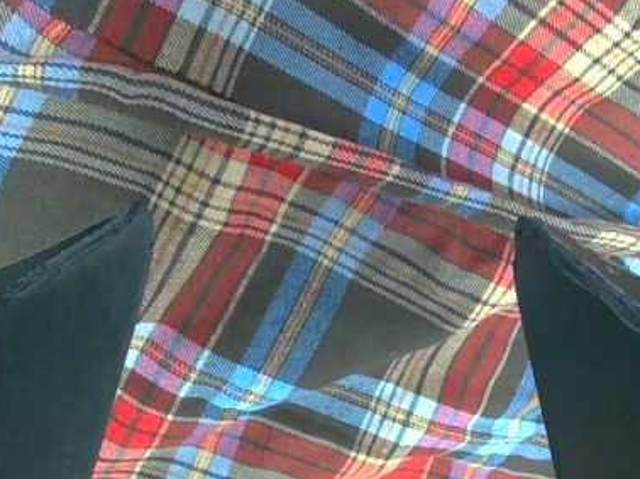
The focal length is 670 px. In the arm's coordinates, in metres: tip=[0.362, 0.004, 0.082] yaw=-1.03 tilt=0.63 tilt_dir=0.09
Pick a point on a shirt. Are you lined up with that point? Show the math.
Shirt: at (361, 4)
Going straight down, the gripper lands at: (296, 172)
Gap right in the image ≈ 0.024 m
Gap up in the image ≈ 0.043 m
Image right, in the arm's axes = (cos(yaw), sin(yaw)) = (cos(-1.03), sin(-1.03)) = (0.515, -0.857)
Image up, in the arm's axes = (-sin(yaw), cos(yaw)) = (0.857, 0.515)
Move = gap right × image right + gap up × image up = 0.024 × (0.515, -0.857) + 0.043 × (0.857, 0.515) = (0.049, 0.002) m
New position = tip + move = (0.362, 0.004) + (0.049, 0.002) = (0.411, 0.006) m
Length of the move = √(0.049² + 0.002²) = 0.049 m
Lined up (within 0.02 m)? 0.049 ≥ 0.02, so no
